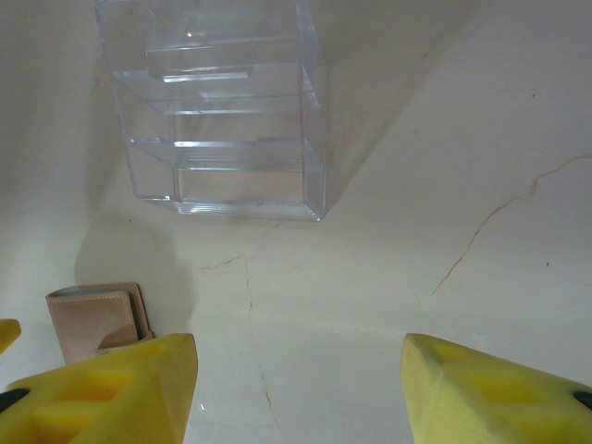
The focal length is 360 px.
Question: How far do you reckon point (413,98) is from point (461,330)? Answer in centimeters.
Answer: 14.3 centimeters

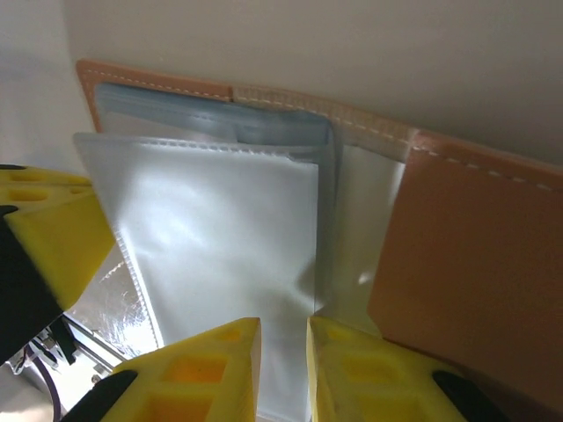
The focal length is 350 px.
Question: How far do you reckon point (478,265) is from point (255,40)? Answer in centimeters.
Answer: 6.2 centimeters

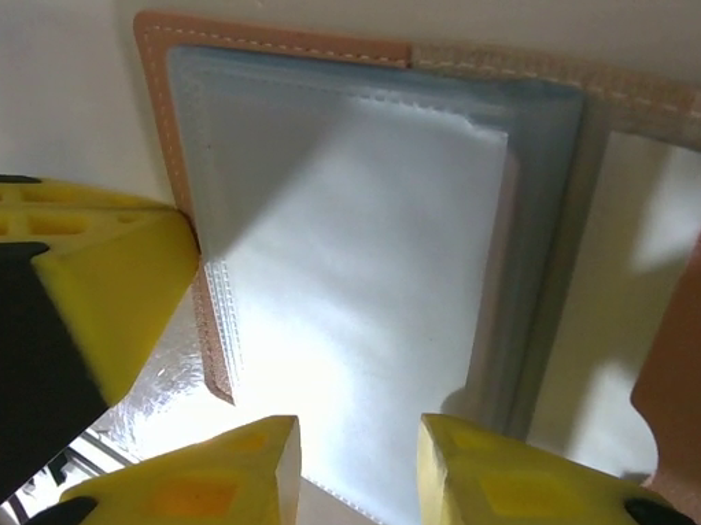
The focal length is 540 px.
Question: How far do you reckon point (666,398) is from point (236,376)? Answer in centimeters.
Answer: 9.1 centimeters

